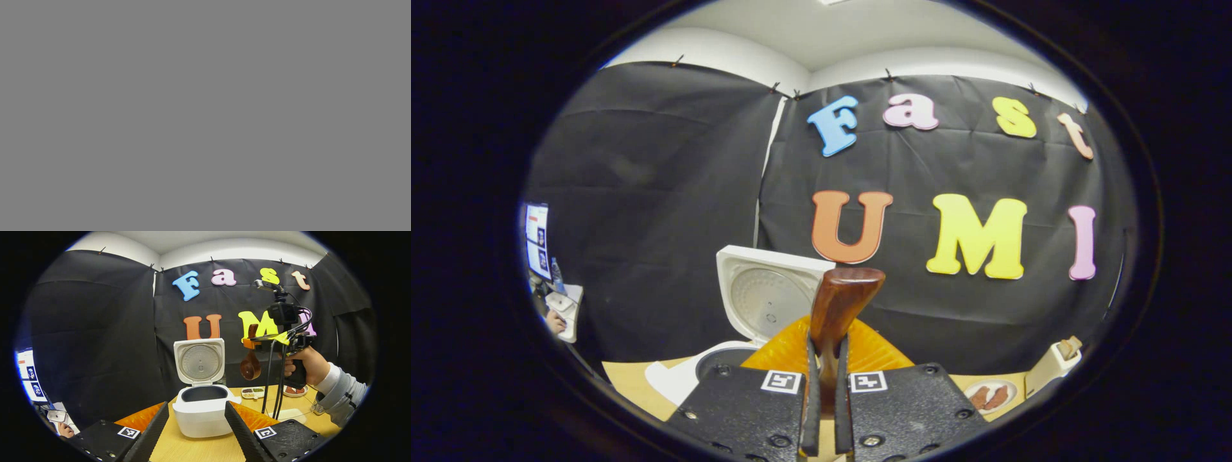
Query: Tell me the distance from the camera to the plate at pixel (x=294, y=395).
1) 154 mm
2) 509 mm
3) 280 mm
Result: 2)
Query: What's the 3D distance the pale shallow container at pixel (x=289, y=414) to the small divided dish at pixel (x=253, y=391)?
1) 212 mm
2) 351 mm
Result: 2)
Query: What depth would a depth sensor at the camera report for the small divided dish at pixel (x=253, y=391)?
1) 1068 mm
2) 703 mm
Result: 2)
